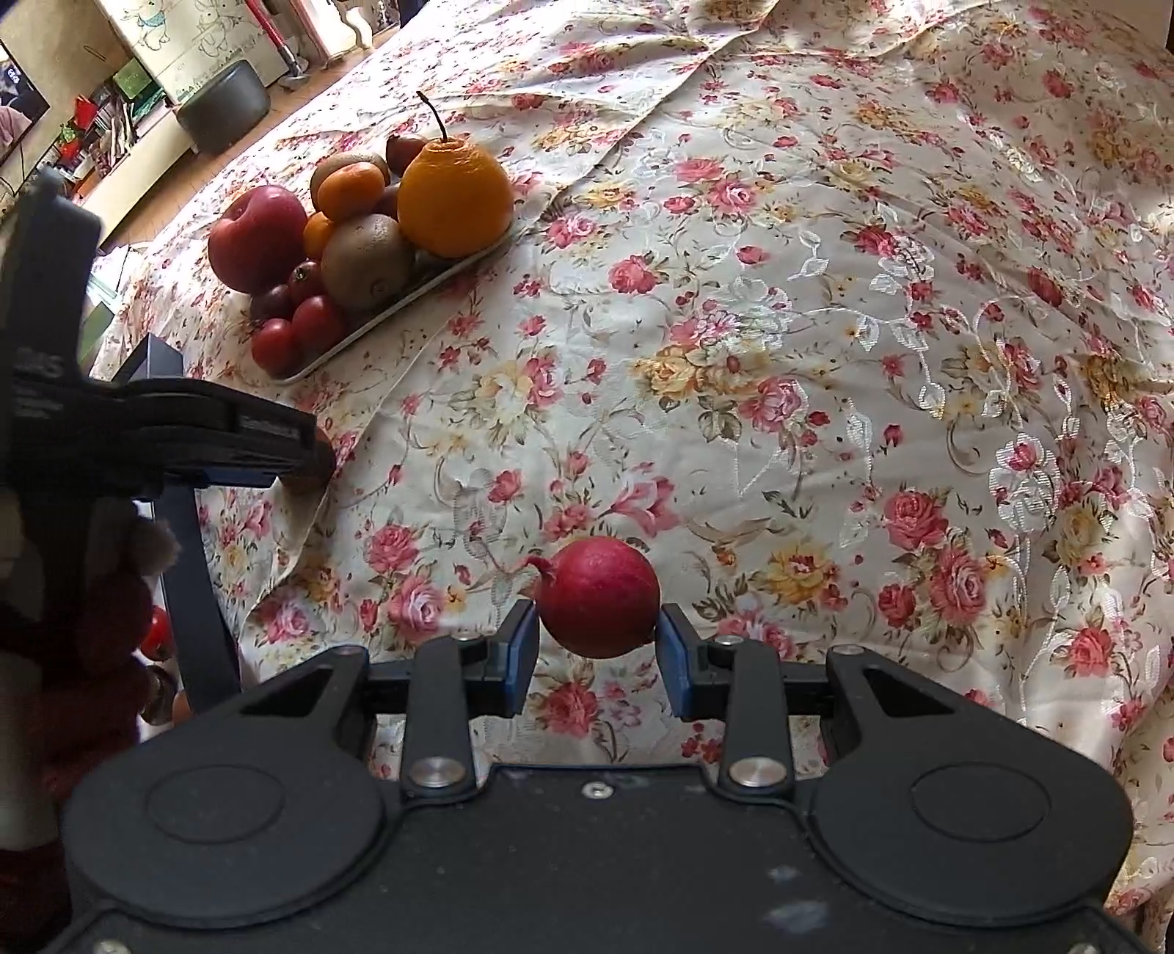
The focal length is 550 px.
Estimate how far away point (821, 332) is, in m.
0.22
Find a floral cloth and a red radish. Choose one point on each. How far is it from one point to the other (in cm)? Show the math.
Floral cloth: pixel (821, 323), depth ≈ 22.1 cm
Red radish: pixel (596, 601), depth ≈ 12.9 cm
Offset across the image ≈ 14.0 cm
Depth offset = 22.1 − 12.9 = 9.2 cm
Straight-line distance = √(offset across the image² + depth offset²) = √(14.0² + 9.2²) = 16.8 cm
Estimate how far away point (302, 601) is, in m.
0.24
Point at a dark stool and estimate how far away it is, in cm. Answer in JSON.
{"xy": [230, 104], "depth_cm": 138.7}
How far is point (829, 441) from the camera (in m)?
0.20
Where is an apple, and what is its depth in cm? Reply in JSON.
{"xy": [254, 240], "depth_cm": 26.4}
